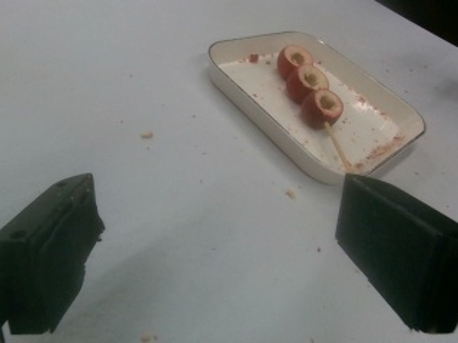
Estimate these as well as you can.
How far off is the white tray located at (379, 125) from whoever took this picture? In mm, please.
Roughly 263mm
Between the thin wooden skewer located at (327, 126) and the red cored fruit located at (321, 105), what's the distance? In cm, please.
Roughly 2.3cm
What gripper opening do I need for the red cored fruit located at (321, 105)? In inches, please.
Roughly 1.1in
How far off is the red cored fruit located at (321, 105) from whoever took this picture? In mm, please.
Roughly 232mm
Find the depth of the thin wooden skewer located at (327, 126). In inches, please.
Roughly 8.6in
